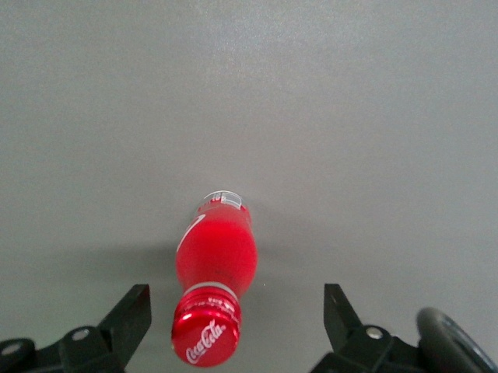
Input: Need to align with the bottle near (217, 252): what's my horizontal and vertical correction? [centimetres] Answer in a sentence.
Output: It needs 0.8 cm left and 2.1 cm up.
